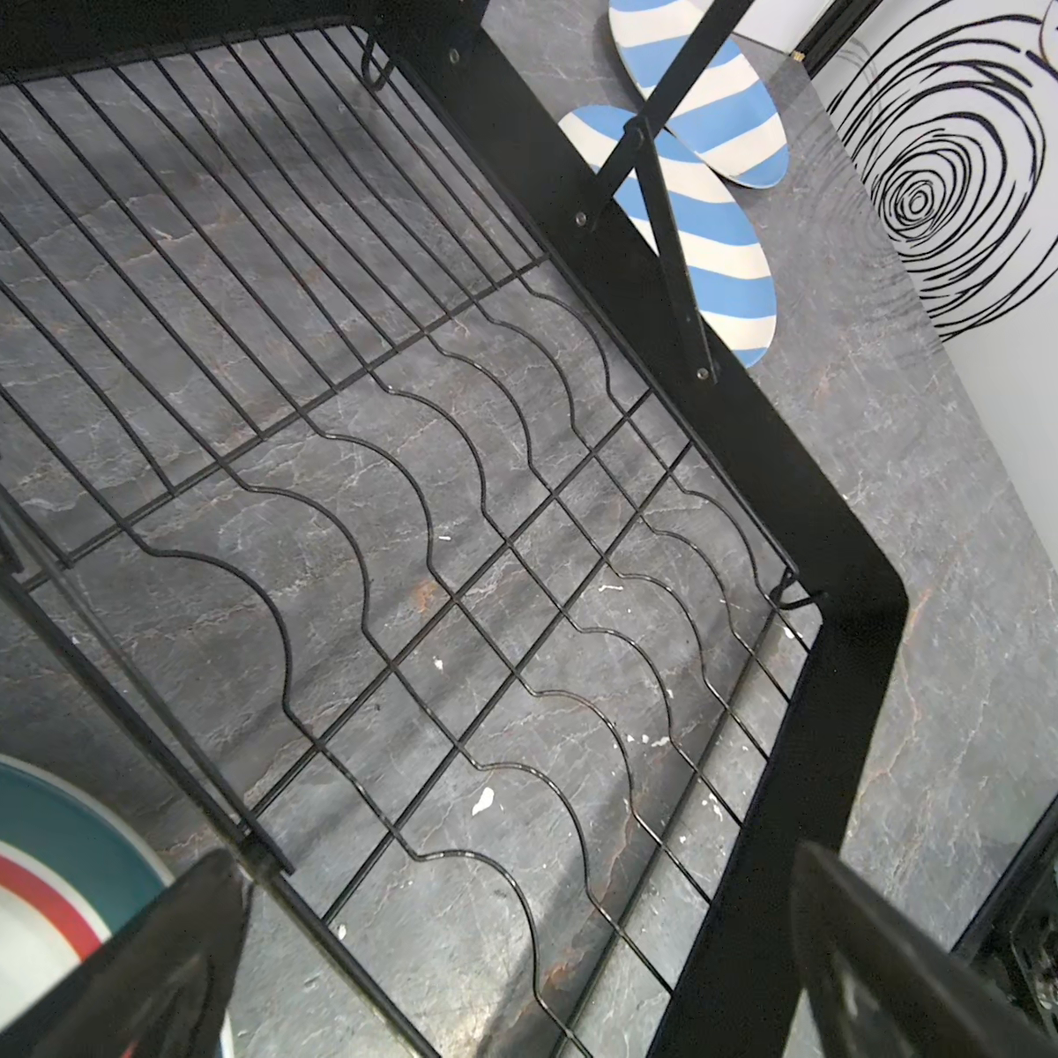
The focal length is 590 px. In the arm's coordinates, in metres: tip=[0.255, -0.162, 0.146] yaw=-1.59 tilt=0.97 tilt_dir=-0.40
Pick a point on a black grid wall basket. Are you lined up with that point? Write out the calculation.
Black grid wall basket: pixel (453, 575)
Spot straight below the gripper: (333, 833)
Error right in the image ≈ 0.038 m
Error up in the image ≈ 0.094 m
Image right, in the arm's axes = (cos(yaw), sin(yaw)) = (cos(-1.59), sin(-1.59)) = (-0.019, -1.000)
Image up, in the arm's axes = (-sin(yaw), cos(yaw)) = (1.000, -0.019)
Move = error right * image right + error up * image up = 0.038 * (-0.019, -1.000) + 0.094 * (1.000, -0.019) = (0.093, -0.040) m
Target = tip + move = (0.255, -0.162) + (0.093, -0.040) = (0.348, -0.202) m
Length of the move = sqrt(0.093^2 + (-0.040)^2) = 0.101 m
Lined up (within 0.02 m)? 0.101 >= 0.02, so no
